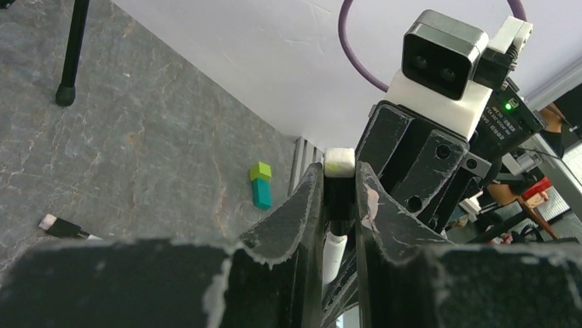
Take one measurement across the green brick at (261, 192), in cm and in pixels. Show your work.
Actual span ~ 5.3 cm
Edges: (260, 178), (263, 210)
Apparent span = sqrt((263 - 260)**2 + (210 - 178)**2) = 32 px
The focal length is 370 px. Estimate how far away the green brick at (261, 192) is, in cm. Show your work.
Distance from the camera = focal length * actual span / apparent span = 370 * 5.3 / 32 = 61.3 cm
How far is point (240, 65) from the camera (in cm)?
74.6
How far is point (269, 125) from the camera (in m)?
0.81
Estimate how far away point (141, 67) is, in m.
0.59
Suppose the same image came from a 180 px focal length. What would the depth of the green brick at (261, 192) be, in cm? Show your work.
Distance from the camera = focal length * actual span / apparent span = 180 * 5.3 / 32 = 29.8 cm
